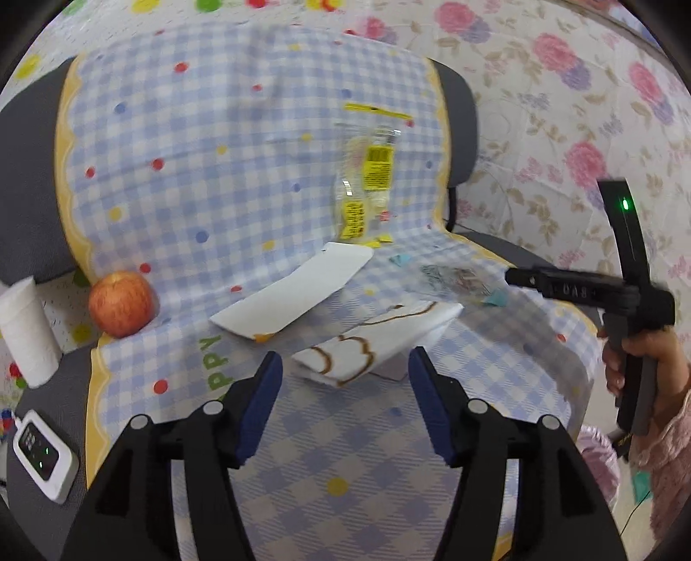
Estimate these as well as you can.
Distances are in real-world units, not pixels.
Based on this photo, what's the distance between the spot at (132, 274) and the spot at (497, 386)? 38.0 centimeters.
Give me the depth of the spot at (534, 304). 29.4 centimeters.
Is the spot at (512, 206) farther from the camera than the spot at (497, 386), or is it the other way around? The spot at (512, 206).
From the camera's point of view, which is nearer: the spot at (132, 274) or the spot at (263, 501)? The spot at (263, 501).
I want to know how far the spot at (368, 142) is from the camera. 32.4 centimeters.
